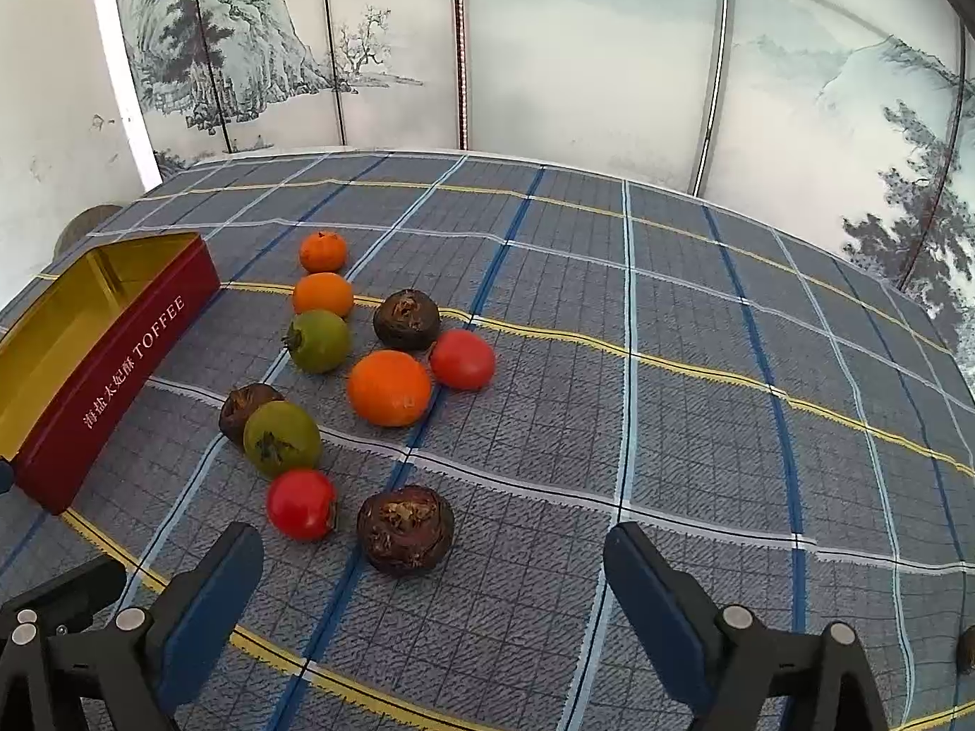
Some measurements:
> Suppose a straight sweep across the picture passes the small dark fruit near <250, 397> and then the dark brown fruit near <406, 528>. Does it end on the left or right side?
(A) right (B) left
(A)
> With sorted(objs, key=lambda o: -o.x), would the small dark fruit near <250, 397> appear before or after a detection at the image's centre column?
(A) after (B) before
(A)
